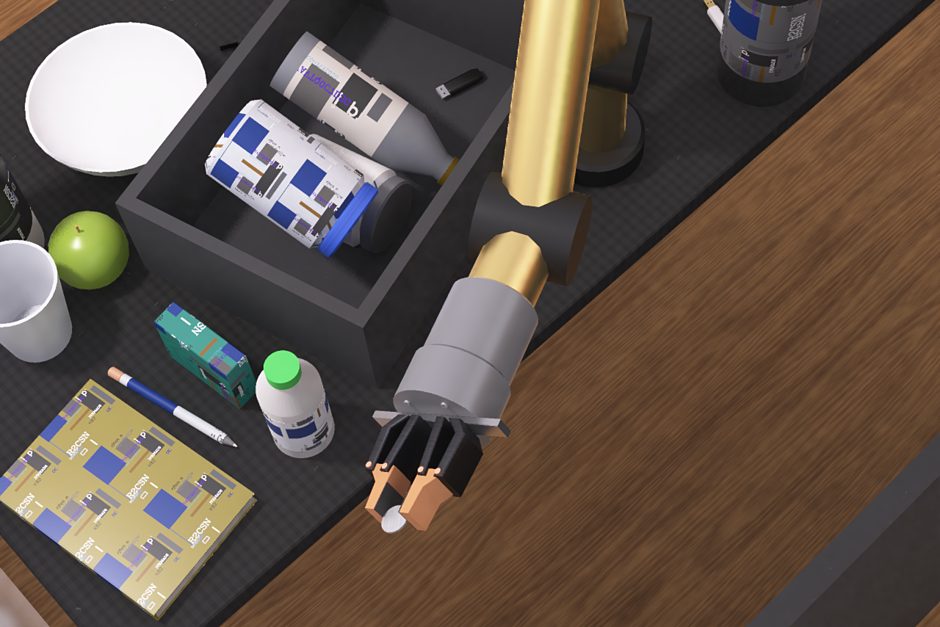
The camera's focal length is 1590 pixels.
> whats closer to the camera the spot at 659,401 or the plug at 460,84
The plug at 460,84
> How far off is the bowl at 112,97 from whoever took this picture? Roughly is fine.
Roughly 5 feet
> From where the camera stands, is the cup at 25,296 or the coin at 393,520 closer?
The coin
